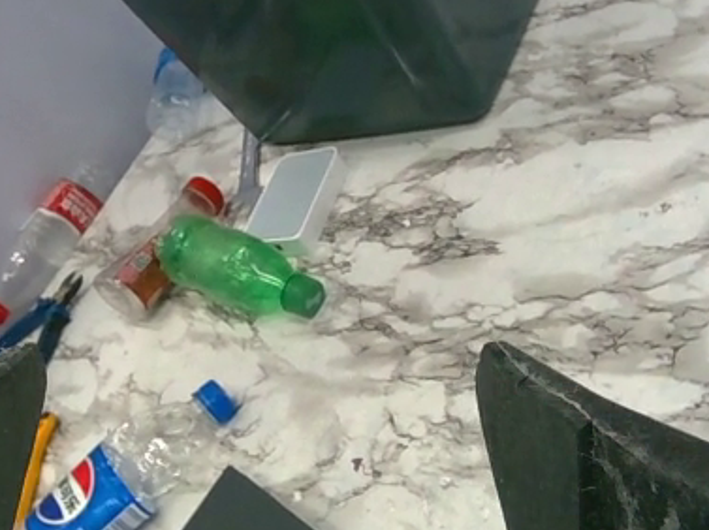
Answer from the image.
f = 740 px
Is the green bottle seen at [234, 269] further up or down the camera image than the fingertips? up
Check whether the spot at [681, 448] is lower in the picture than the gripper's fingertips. yes
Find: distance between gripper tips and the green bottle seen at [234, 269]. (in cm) 43.0cm
